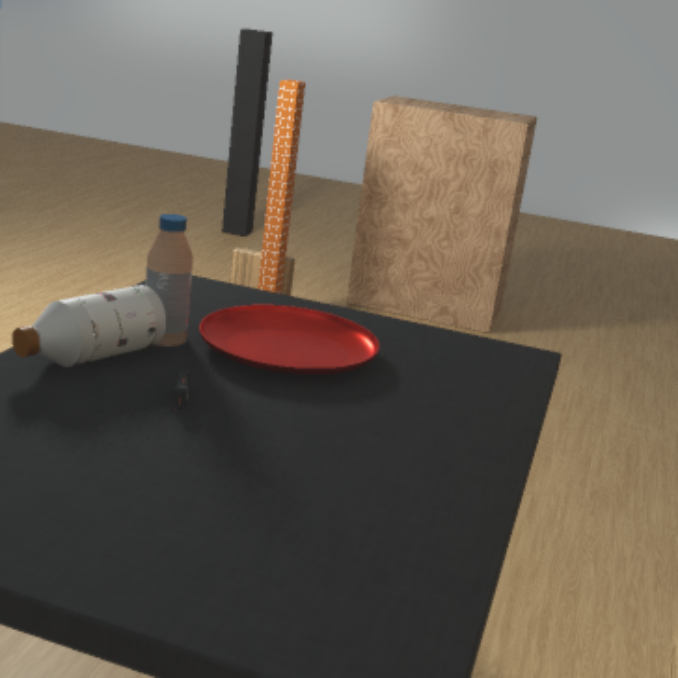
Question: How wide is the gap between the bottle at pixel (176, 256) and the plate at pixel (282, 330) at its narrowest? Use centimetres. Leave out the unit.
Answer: 1.4

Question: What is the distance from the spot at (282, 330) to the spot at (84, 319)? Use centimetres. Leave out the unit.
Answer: 28.3

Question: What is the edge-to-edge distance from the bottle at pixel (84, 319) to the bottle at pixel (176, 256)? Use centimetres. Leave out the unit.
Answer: 0.9

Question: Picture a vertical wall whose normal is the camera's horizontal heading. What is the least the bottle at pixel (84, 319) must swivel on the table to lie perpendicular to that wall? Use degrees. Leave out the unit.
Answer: 37

